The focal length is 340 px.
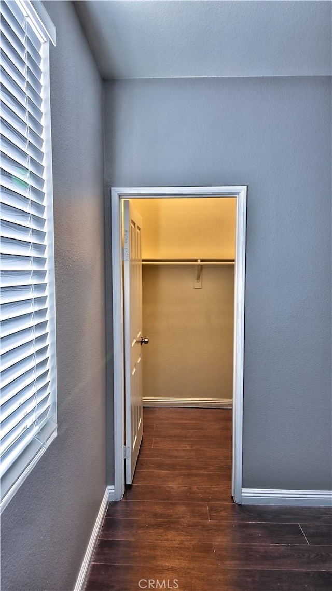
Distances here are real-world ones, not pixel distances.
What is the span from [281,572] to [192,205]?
10.1 ft

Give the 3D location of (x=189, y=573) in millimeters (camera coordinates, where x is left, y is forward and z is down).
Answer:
(-116, 1689, 1365)

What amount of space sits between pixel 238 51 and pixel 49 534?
237 cm

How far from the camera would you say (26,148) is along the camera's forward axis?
99 centimetres

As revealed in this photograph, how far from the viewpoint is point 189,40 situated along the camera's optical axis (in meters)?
1.75

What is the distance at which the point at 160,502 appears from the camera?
2.21 metres

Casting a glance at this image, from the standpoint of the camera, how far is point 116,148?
84.0 inches

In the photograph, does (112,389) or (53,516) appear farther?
(112,389)

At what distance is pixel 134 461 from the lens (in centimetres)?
249

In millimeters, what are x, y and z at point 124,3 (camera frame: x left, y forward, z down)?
(184, 1530, -1299)

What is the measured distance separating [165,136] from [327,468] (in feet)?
7.70

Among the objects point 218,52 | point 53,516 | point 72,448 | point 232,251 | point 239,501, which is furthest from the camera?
point 232,251

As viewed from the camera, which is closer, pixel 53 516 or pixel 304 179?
pixel 53 516

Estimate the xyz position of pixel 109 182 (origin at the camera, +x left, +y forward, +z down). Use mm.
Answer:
(355, 2148, -705)

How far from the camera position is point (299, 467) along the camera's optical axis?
222 centimetres

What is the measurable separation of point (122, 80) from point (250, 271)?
142 cm

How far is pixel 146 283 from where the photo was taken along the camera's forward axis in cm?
373

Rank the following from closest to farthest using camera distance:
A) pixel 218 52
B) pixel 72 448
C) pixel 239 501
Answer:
pixel 72 448 → pixel 218 52 → pixel 239 501

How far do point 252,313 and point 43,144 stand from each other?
5.07ft

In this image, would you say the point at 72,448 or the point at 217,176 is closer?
the point at 72,448

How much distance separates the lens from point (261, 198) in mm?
2133

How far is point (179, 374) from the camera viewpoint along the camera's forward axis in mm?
3787

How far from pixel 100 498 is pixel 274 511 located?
1093mm
